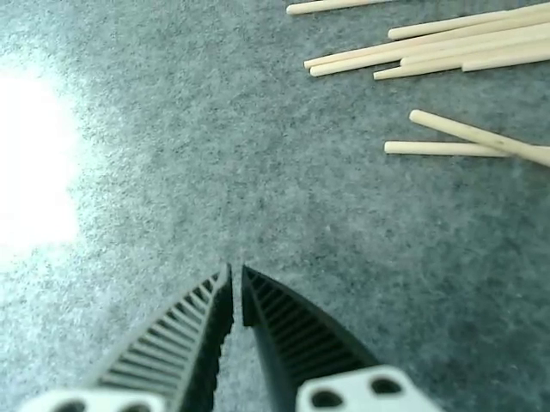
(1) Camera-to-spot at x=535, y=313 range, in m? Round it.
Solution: Approximately 0.14 m.
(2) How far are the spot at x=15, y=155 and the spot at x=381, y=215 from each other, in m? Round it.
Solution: I get 0.24 m.
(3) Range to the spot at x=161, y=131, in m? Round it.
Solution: The spot at x=161, y=131 sits about 0.23 m away.
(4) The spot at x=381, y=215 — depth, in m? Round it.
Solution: The depth is 0.17 m.
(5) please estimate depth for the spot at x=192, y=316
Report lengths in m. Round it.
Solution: It's 0.10 m away.
